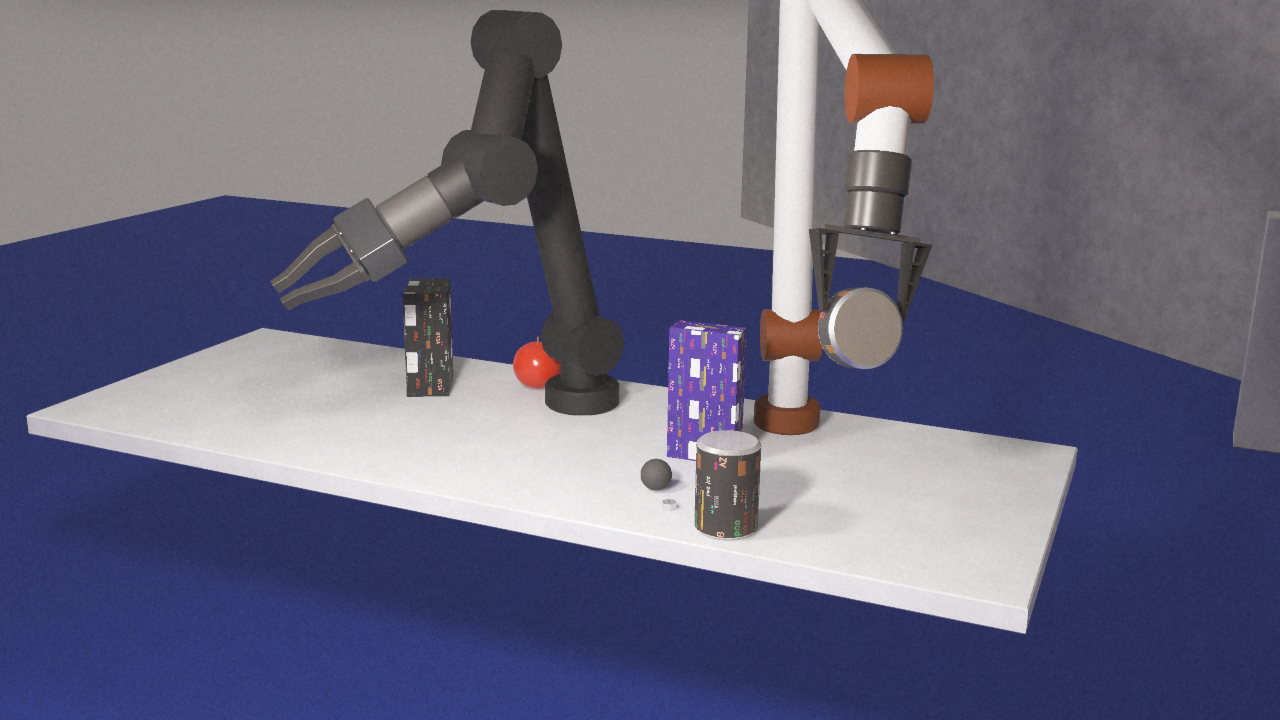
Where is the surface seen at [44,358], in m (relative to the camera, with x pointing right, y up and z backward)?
(-2.070, 0.005, -4.505)

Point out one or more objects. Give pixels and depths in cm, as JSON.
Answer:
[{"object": "box", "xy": [428, 337], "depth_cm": 193.1}, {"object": "can", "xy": [860, 328], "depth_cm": 134.6}]

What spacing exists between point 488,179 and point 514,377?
0.541 meters

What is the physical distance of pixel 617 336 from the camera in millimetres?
1887

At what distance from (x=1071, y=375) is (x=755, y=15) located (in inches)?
122.81

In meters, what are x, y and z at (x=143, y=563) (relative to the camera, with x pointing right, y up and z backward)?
(-1.147, -0.470, -2.994)

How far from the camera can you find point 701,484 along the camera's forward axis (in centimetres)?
147.8

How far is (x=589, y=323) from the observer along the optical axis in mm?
1854

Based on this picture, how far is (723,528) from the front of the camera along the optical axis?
147.6cm

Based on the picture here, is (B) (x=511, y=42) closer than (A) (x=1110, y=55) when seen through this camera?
Yes

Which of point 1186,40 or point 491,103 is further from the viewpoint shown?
point 1186,40

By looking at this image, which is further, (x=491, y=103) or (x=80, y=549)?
(x=80, y=549)

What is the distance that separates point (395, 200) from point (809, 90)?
0.573m

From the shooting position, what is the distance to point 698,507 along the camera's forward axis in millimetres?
1491

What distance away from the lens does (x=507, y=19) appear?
1.674 m

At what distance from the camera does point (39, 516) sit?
10.620 ft

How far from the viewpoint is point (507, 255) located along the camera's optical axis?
618.8cm

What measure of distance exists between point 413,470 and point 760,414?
0.493 m
